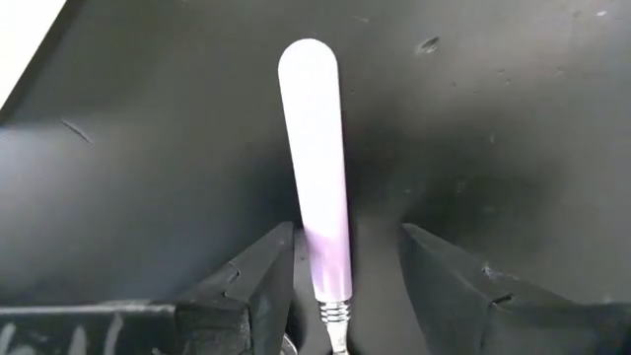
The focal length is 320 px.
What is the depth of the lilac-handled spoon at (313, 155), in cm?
10.5
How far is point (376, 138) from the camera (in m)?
0.098
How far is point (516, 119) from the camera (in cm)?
9.1
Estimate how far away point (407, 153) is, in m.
0.098
